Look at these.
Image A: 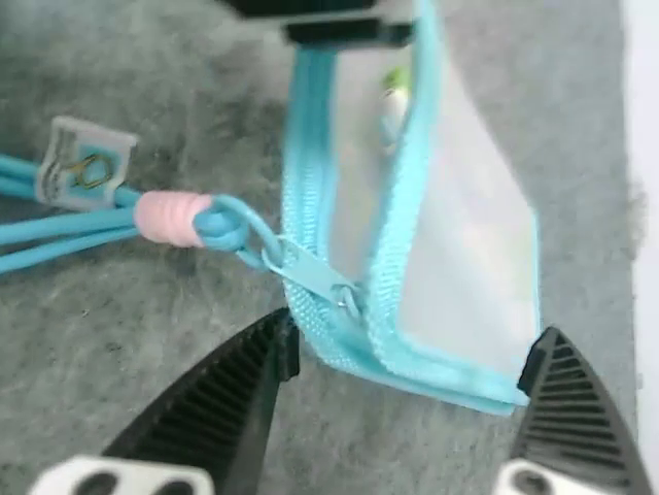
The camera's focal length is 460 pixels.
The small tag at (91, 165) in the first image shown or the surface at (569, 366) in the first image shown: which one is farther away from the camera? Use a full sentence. Of the small tag at (91, 165) in the first image shown and the surface at (569, 366) in the first image shown, the more remote from the camera is the small tag at (91, 165) in the first image shown.
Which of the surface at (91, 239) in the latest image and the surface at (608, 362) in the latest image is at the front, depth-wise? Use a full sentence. Looking at the surface at (91, 239) in the latest image and the surface at (608, 362) in the latest image, what sits nearer the lens is the surface at (91, 239) in the latest image.
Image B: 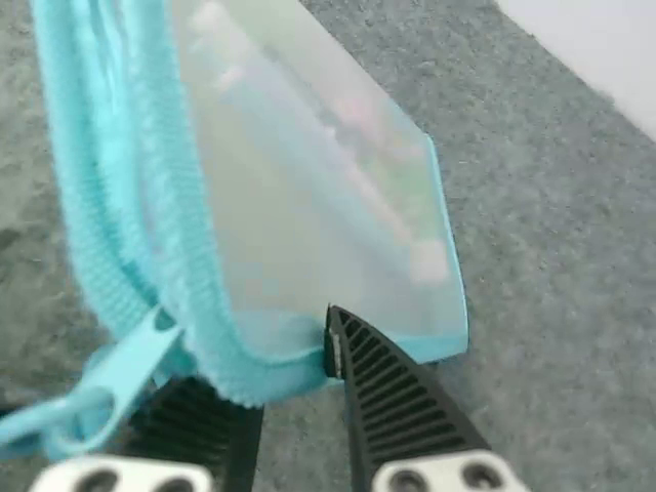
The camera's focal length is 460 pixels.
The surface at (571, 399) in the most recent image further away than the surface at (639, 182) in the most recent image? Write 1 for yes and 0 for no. 0
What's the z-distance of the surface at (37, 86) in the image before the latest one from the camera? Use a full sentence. The surface at (37, 86) in the image before the latest one lies at roughly 16.2 cm from the camera.
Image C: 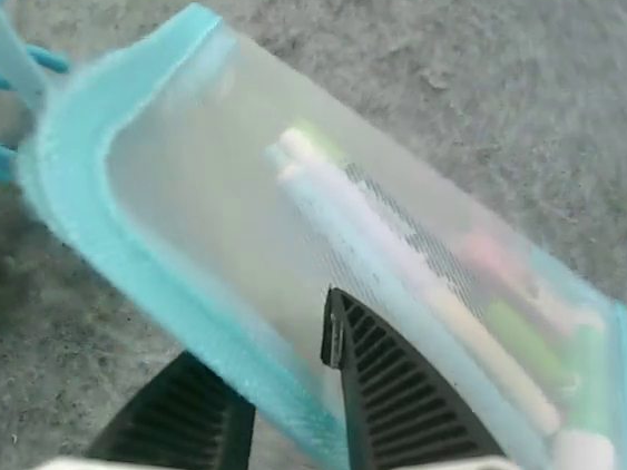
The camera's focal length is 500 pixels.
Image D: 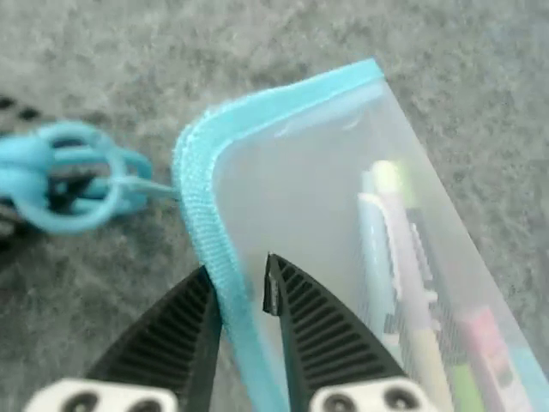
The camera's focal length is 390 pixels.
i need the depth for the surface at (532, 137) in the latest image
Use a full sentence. From the lens, the surface at (532, 137) in the latest image is about 23.3 cm away.
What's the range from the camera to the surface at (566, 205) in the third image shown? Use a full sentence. The surface at (566, 205) in the third image shown is at a depth of 24.4 cm.
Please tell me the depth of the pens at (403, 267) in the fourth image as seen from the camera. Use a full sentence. Judging by eye, the pens at (403, 267) in the fourth image is 19.3 cm from the camera.
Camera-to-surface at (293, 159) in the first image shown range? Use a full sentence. Judging by eye, the surface at (293, 159) in the first image shown is 13.4 cm from the camera.
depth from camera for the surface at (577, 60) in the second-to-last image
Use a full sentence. The range from the camera to the surface at (577, 60) in the second-to-last image is 26.2 cm.
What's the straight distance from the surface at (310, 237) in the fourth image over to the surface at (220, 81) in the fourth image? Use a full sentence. Between the surface at (310, 237) in the fourth image and the surface at (220, 81) in the fourth image, the distance is 8.6 cm.
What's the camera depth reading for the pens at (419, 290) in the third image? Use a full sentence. The pens at (419, 290) in the third image lies at roughly 17.5 cm from the camera.
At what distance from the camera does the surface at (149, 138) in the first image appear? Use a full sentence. The surface at (149, 138) in the first image appears at a camera distance of 18.3 cm.
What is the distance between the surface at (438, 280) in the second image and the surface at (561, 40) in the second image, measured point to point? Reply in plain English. Straight-line distance, the surface at (438, 280) in the second image to the surface at (561, 40) in the second image: 26.6 cm.
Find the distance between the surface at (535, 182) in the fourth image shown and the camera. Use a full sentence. The surface at (535, 182) in the fourth image shown has a depth from the camera of 23.0 cm.
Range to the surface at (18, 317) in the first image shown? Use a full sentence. The distance between the lens and the surface at (18, 317) in the first image shown is 15.7 cm.
